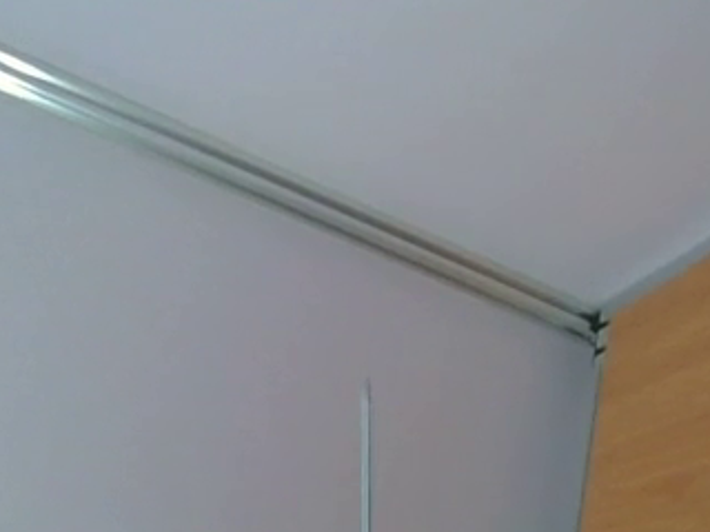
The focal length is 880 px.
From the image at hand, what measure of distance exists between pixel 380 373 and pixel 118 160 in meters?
0.308

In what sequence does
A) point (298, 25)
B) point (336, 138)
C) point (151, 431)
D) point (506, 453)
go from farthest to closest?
point (506, 453) > point (336, 138) > point (151, 431) > point (298, 25)

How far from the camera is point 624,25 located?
1.946ft

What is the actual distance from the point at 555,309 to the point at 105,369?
0.447 m

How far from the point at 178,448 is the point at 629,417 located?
381 millimetres

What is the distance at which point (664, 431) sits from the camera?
67.6 centimetres

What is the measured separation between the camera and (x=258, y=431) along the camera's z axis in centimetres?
74.4

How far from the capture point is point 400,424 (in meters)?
0.794

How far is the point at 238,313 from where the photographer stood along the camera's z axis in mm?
784

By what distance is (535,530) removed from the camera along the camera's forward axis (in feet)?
2.614

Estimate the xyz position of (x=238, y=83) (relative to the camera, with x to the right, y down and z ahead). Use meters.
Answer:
(-0.095, -0.148, 0.734)

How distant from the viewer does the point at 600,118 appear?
66.8 centimetres

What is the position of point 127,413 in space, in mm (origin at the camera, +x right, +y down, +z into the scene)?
(-187, 122, 710)

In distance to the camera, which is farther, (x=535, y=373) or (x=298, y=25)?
(x=535, y=373)

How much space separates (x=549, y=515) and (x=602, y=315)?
8.41 inches

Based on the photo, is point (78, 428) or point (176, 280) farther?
point (176, 280)

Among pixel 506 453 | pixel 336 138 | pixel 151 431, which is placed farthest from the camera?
pixel 506 453

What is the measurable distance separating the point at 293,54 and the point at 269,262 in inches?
8.12

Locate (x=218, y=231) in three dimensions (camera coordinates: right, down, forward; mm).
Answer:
(-125, -30, 812)

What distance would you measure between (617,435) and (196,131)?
46.1cm

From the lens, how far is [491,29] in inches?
24.56

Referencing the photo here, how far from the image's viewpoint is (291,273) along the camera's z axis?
32.33 inches

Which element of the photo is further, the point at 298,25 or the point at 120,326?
the point at 120,326
